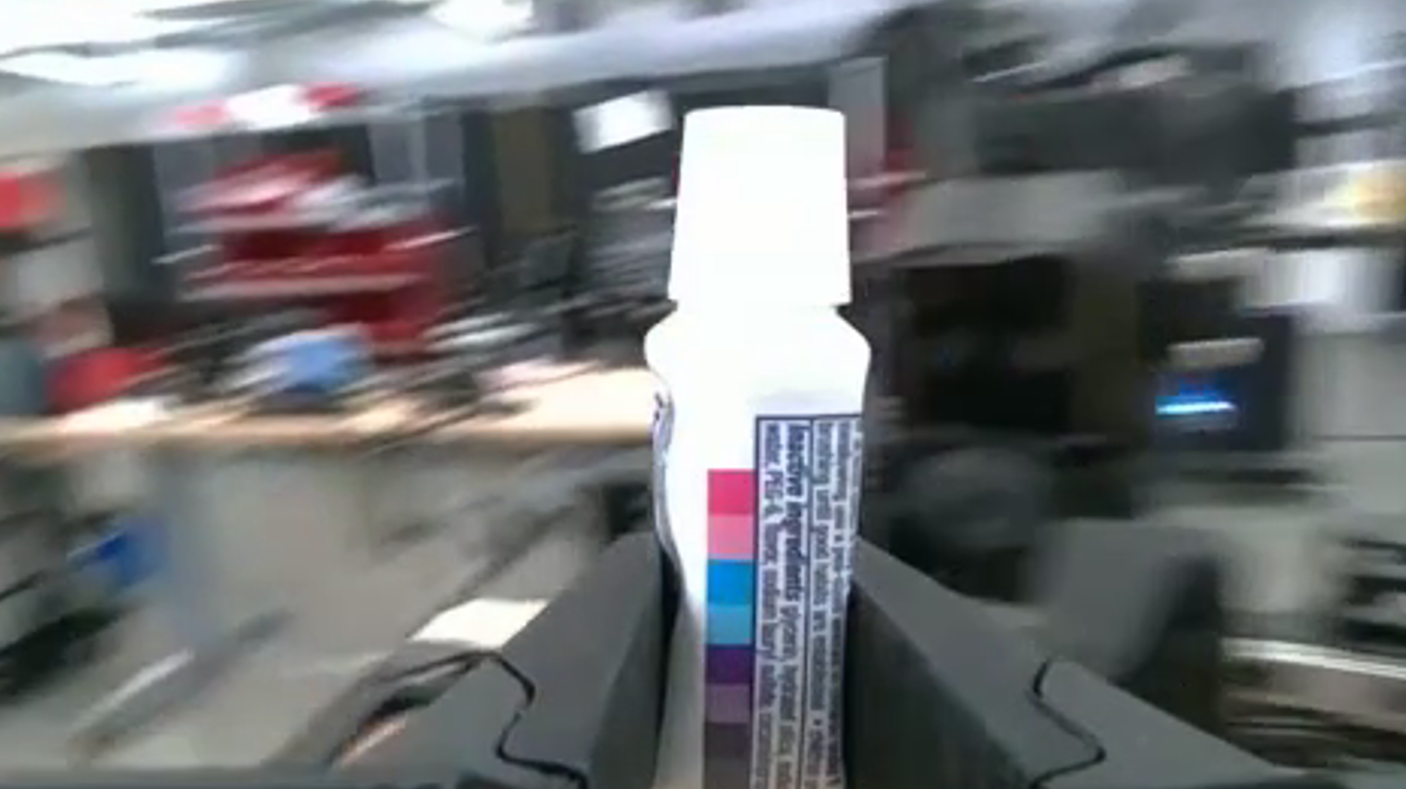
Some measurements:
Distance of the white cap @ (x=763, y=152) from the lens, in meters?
Roughly 0.086 m from the viewpoint.
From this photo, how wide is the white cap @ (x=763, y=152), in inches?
Something like 0.6 in.
